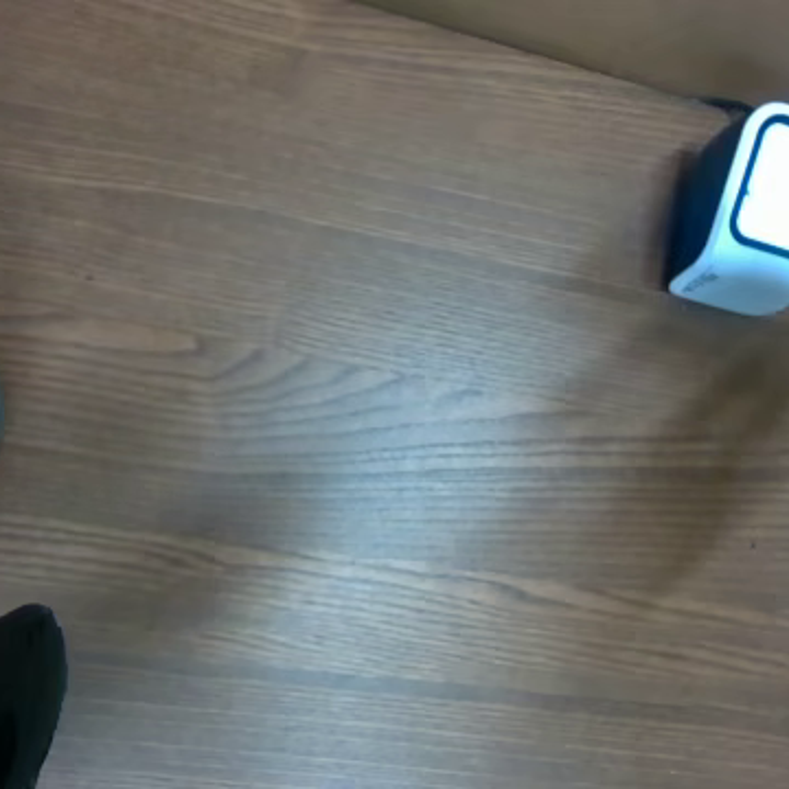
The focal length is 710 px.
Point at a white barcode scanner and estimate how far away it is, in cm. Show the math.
Position in the image: (759, 209)
Endpoints: (728, 311), (787, 106)
Size in pixels = √((787 - 728)² + (311 - 106)²) = 213 px
Physical size ≈ 13.8 cm
Depth = focal length · physical size / size in pixels = 710 · 13.8 / 213 = 46.0 cm
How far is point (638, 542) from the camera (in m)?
0.496
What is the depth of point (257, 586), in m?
0.438
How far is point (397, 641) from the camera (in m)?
0.453
